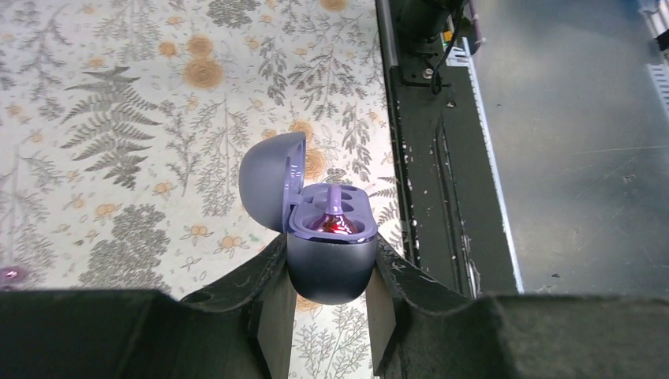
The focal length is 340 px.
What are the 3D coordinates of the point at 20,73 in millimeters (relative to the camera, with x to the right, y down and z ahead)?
(-354, -134, 377)

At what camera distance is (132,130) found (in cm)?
38.0

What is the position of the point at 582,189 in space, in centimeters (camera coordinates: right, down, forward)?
(34.3, -0.5, 46.7)

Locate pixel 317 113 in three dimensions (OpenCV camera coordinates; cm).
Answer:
(-2.4, -10.1, 43.0)

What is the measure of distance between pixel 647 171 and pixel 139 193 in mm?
689

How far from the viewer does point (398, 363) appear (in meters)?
0.07

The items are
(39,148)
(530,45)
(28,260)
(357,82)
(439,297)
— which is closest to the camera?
(439,297)

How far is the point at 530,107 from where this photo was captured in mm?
495

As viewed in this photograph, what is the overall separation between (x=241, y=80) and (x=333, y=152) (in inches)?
5.83

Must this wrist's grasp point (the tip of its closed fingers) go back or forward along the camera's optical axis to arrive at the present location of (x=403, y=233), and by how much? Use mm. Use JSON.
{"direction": "forward", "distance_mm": 252}

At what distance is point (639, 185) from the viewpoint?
1.604ft

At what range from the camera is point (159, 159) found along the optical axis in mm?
376

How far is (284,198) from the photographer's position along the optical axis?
0.325ft

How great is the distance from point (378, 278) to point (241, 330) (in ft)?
0.16

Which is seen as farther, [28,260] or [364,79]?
[364,79]

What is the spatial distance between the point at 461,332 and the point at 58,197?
42.6cm

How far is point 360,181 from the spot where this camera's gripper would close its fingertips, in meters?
0.27

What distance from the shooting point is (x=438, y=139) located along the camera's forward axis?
1.475 feet

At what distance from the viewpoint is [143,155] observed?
0.37 meters

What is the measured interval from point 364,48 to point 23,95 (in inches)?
16.18

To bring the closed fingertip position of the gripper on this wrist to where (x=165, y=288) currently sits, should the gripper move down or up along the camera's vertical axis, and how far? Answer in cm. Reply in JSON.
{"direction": "down", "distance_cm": 7.7}

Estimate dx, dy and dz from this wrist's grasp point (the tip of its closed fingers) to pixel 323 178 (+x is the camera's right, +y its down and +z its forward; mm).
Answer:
(-12, -37, 256)

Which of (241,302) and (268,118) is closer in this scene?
(241,302)

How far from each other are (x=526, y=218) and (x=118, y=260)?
47.6 centimetres

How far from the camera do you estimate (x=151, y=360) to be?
1.51 inches

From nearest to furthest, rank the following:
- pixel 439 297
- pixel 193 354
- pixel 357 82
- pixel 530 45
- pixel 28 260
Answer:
pixel 193 354 < pixel 439 297 < pixel 28 260 < pixel 357 82 < pixel 530 45
